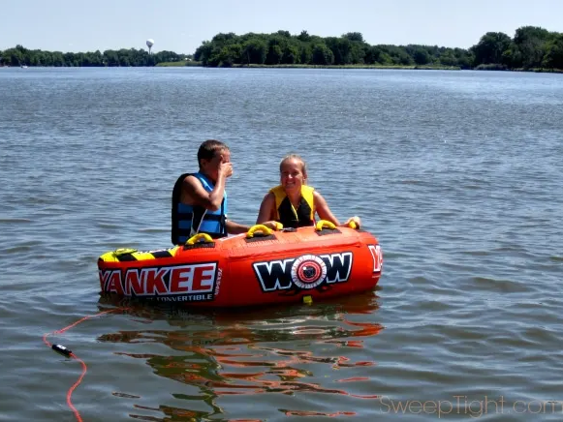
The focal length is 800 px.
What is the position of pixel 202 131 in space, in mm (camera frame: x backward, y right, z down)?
(-24642, -2441, -2456)

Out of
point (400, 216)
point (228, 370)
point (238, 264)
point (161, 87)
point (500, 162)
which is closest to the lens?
point (228, 370)

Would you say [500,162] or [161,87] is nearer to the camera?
[500,162]

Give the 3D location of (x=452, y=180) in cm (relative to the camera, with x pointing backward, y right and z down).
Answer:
(-1478, 314, -56)

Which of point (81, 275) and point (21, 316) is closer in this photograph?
point (21, 316)

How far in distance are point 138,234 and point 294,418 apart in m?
5.46

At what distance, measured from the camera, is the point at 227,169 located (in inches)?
280

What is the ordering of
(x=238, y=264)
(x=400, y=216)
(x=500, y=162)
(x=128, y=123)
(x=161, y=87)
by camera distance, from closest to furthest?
(x=238, y=264), (x=400, y=216), (x=500, y=162), (x=128, y=123), (x=161, y=87)

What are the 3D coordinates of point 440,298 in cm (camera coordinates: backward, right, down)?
(-746, 148, 82)

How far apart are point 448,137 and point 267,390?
18.4m

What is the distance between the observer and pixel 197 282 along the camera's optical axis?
6.75 m

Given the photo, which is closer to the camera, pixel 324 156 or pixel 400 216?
pixel 400 216

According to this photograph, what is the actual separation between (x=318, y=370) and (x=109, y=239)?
15.5 ft

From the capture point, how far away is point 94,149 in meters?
19.3

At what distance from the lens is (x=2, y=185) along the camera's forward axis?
13.6 metres

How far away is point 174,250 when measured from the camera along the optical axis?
6.83m

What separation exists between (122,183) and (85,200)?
187 cm

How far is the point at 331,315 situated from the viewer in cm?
695

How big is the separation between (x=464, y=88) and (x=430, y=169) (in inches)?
1794

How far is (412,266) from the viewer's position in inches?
337

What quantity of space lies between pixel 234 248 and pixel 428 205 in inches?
243

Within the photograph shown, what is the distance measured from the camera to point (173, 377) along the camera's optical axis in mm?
5543

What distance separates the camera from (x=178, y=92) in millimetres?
50473
